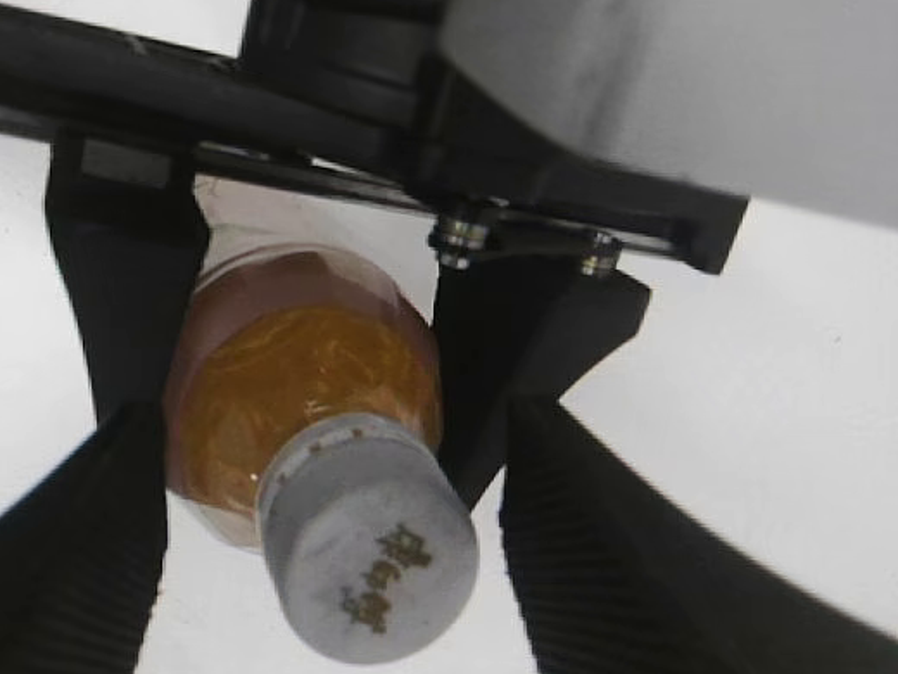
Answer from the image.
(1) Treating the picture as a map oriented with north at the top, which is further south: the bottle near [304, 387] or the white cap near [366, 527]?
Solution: the white cap
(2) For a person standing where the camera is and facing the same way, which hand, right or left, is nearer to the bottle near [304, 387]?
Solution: left
